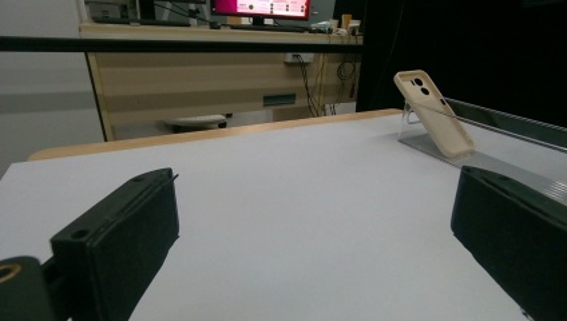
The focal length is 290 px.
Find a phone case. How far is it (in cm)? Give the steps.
Location: (420, 91)
Opposite edges: (405, 70), (463, 154)
Size in the image = √((463 - 405)² + (154 - 70)²) = 102 px
Physical size ≈ 17.2 cm
Distance = focal length · physical size / size in the image = 290 · 17.2 / 102 = 48.9 cm
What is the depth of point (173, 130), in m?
2.106
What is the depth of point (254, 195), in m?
0.324
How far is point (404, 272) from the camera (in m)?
0.234
